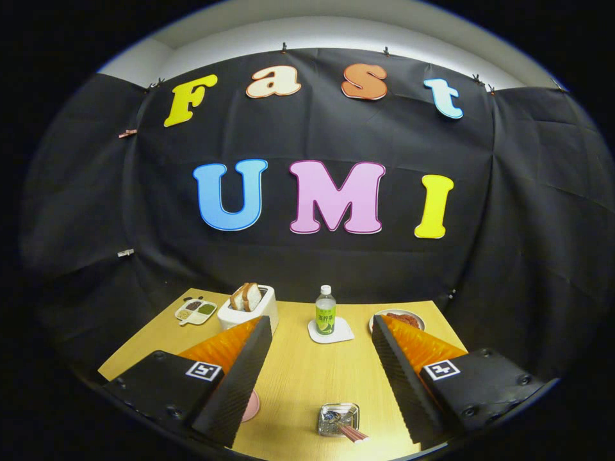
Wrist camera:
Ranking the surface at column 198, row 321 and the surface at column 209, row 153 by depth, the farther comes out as the surface at column 209, row 153.
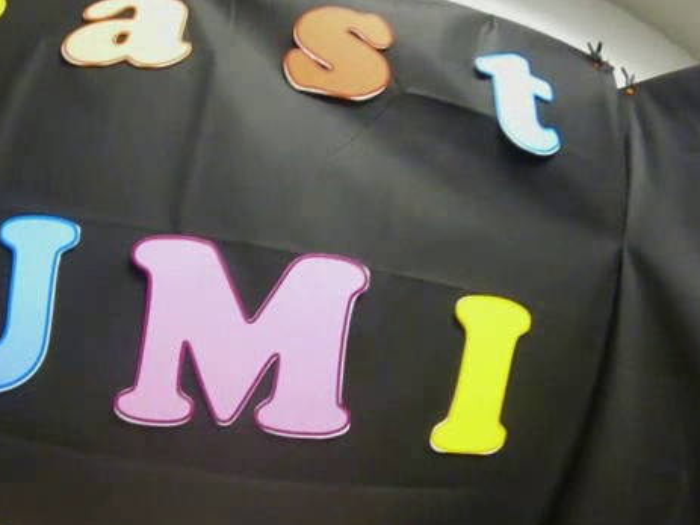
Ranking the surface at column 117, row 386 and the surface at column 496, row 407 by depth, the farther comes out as the surface at column 496, row 407.
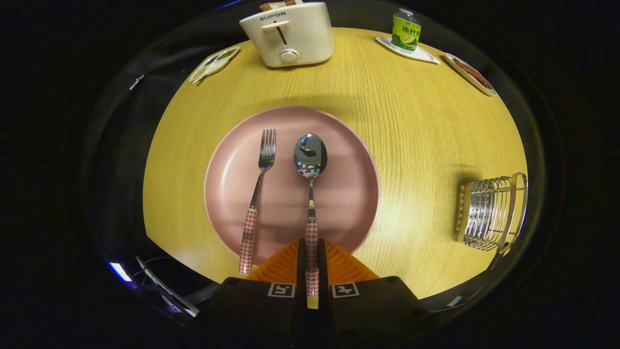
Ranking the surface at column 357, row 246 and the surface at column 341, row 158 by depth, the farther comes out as the surface at column 341, row 158.
